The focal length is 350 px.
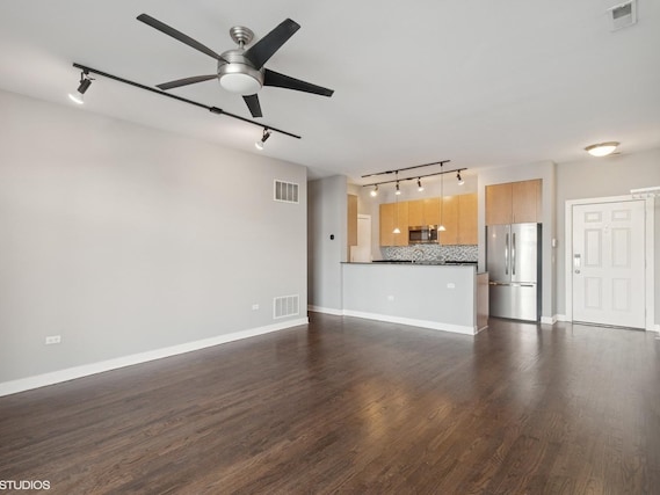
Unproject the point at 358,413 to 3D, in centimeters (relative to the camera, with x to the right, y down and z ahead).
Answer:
(24, 139, 288)

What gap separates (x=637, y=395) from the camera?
325 cm

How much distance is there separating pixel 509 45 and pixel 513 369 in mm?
3260

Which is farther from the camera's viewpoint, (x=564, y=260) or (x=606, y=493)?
(x=564, y=260)

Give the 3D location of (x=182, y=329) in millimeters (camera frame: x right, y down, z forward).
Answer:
(-2003, 1119, 4658)

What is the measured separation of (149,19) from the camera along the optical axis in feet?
6.31

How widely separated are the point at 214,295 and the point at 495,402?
12.4 feet

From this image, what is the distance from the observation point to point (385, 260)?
9418 mm

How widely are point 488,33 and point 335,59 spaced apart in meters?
1.15

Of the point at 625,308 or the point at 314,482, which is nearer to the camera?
the point at 314,482

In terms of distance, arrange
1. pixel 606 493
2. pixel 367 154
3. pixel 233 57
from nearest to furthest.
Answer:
pixel 606 493, pixel 233 57, pixel 367 154

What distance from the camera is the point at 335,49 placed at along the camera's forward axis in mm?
2698

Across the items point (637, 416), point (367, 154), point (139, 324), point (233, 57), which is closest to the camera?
point (233, 57)

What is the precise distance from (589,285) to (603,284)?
198 mm

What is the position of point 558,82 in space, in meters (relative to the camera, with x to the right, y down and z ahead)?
(2.15, -1.55, 3.28)

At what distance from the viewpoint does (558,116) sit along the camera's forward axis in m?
4.09

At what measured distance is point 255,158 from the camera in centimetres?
560

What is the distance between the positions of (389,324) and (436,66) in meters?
4.50

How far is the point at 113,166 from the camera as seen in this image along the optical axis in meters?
4.03

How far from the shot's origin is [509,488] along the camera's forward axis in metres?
1.97

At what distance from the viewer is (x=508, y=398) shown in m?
3.17

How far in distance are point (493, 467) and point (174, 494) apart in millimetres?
1903

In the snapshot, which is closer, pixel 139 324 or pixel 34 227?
pixel 34 227
